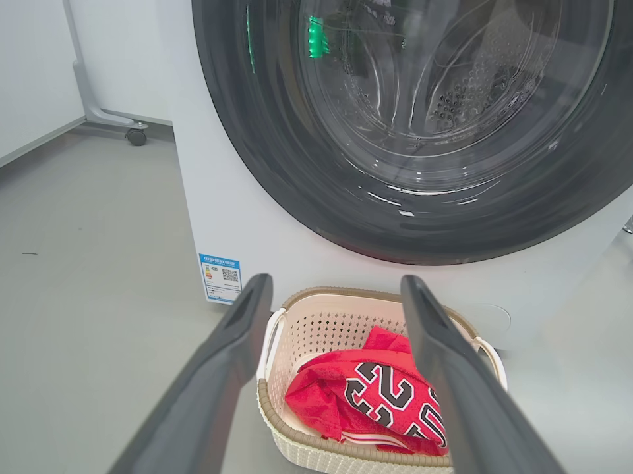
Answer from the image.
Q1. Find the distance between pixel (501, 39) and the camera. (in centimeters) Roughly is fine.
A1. 31 cm.

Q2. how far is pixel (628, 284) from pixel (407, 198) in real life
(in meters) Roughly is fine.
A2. 0.83 m.

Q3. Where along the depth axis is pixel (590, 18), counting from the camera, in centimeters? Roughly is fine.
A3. 26 cm.

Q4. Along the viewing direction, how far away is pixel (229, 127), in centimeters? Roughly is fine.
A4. 37 cm.

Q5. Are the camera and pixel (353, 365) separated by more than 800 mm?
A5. Nope.

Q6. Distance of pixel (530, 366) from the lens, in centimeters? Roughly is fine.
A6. 57 cm.

